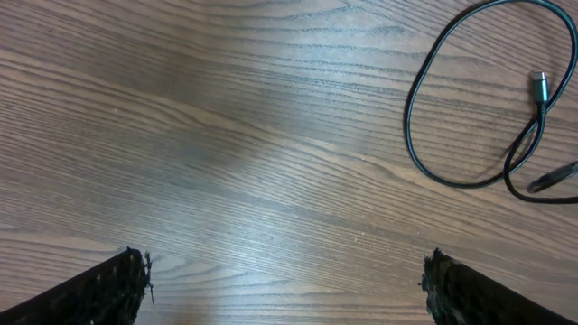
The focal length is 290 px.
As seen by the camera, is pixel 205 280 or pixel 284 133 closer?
pixel 284 133

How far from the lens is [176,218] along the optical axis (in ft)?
0.964

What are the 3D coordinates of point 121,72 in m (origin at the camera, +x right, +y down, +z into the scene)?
(-0.142, -0.076, 0.245)

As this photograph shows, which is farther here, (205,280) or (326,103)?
(205,280)

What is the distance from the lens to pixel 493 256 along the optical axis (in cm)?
35.5

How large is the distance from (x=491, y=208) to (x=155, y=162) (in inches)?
14.29

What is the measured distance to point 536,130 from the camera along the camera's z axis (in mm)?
305

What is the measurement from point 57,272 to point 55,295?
12.36 inches

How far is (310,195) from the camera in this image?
30.1 cm

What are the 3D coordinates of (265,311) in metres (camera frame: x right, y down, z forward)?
(-0.029, 0.175, 0.346)

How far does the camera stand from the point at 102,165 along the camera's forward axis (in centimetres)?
26.9

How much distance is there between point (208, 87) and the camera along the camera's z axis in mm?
256

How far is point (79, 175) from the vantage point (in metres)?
0.269

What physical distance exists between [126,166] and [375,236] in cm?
26.5

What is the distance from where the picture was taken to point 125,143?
0.867 ft

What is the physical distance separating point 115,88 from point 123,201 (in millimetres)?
108

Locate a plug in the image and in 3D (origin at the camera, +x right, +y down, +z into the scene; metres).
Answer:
[540,86], at (0.244, -0.075, 0.282)

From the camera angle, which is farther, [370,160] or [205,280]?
[205,280]
